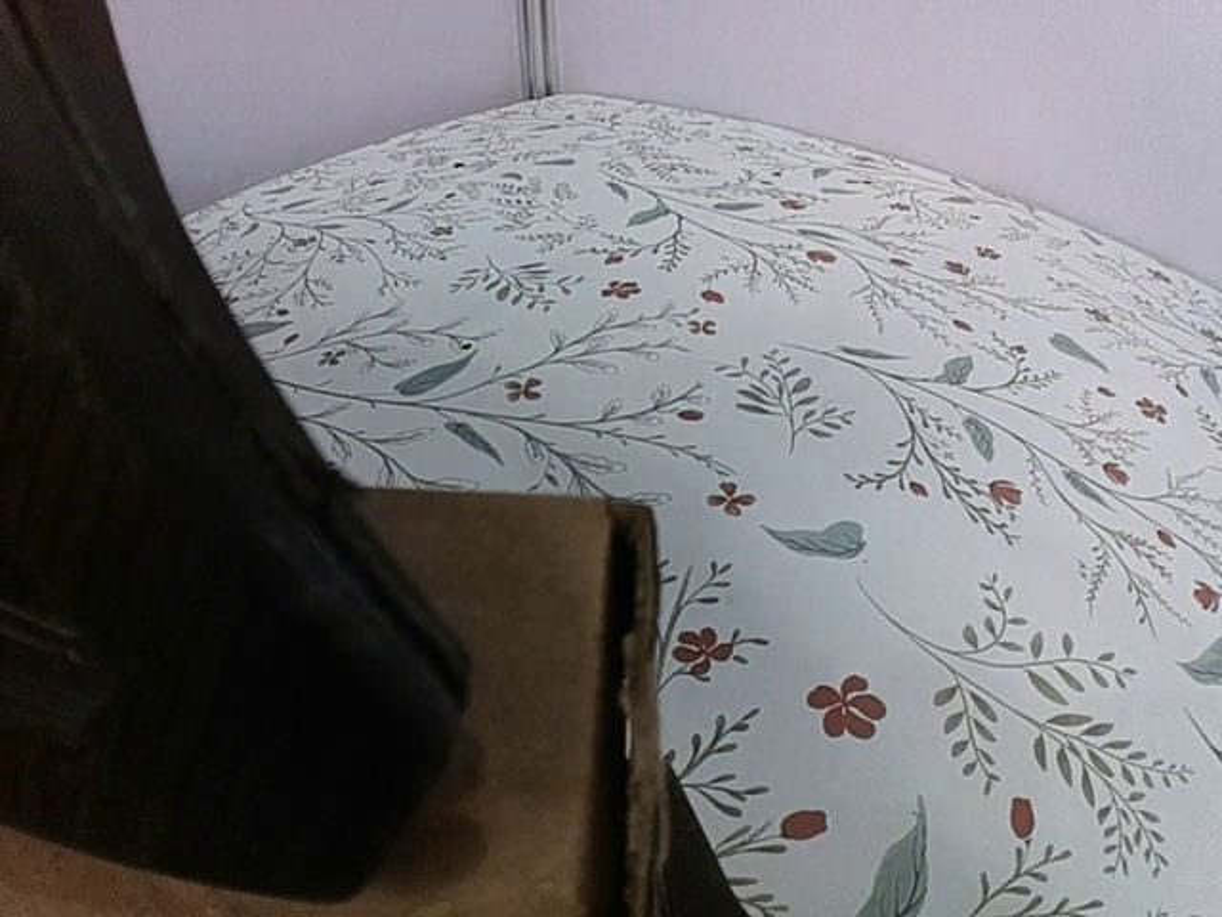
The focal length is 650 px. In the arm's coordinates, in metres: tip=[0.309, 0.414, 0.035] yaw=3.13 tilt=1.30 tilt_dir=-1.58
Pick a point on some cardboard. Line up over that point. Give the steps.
Cardboard: at (541, 648)
Going straight down, the gripper lands at: (620, 790)
Gap right in the image: about -0.005 m
Gap up in the image: about -0.010 m (measured in the arm's xy plane; from this camera angle, the point appears above the landing spot)
Image right, in the arm's axes = (cos(yaw), sin(yaw)) = (cos(3.13), sin(3.13)) = (-1.000, 0.012)
Image up, in the arm's axes = (-sin(yaw), cos(yaw)) = (-0.012, -1.000)
Move = gap right * image right + gap up * image up = -0.005 * (-1.000, 0.012) + (-0.010) * (-0.012, -1.000) = (0.005, 0.010) m
New position = tip + move = (0.309, 0.414) + (0.005, 0.010) = (0.314, 0.424) m
Distance to move = sqrt(0.005^2 + 0.010^2) = 0.011 m
Lined up before the move (within 0.02 m)? 0.011 < 0.02, so yes
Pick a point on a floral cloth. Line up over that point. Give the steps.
Floral cloth: at (909, 409)
Going straight down, the gripper lands at: (620, 790)
Gap right in the image: about 0.101 m
Gap up in the image: about 0.129 m
Image right, in the arm's axes = (cos(yaw), sin(yaw)) = (cos(3.13), sin(3.13)) = (-1.000, 0.012)
Image up, in the arm's axes = (-sin(yaw), cos(yaw)) = (-0.012, -1.000)
Move = gap right * image right + gap up * image up = 0.101 * (-1.000, 0.012) + 0.129 * (-0.012, -1.000) = (-0.103, -0.128) m
New position = tip + move = (0.309, 0.414) + (-0.103, -0.128) = (0.206, 0.286) m
Distance to move = sqrt((-0.103)^2 + (-0.128)^2) = 0.164 m
Lined up before the move (within 0.02 m)? 0.164 >= 0.02, so no
